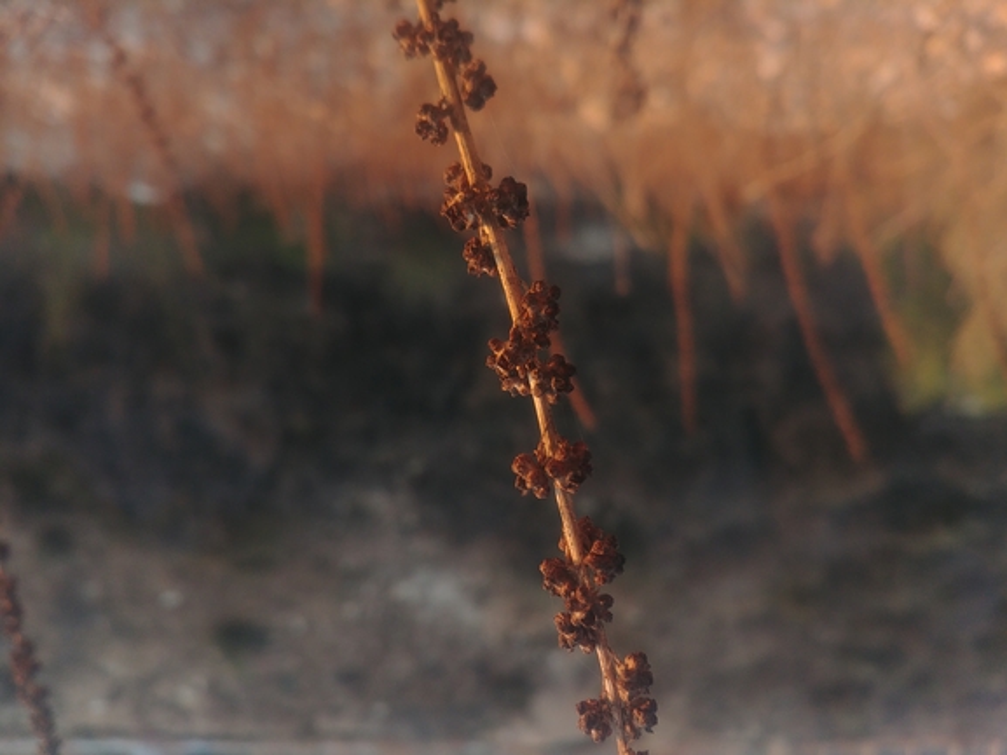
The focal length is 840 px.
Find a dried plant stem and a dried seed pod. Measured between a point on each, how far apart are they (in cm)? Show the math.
Dried plant stem: at (812, 330), depth ≈ 27.1 cm
Dried seed pod: at (463, 197), depth ≈ 8.4 cm
Difference across the image ≈ 10.3 cm
Depth difference = 27.1 - 8.4 = 18.7 cm
Distance = √(difference across the image² + depth difference²) = √(10.3² + 18.7²) = 21.3 cm
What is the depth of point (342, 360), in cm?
26.4
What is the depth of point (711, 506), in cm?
27.7
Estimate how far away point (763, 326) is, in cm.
27.1
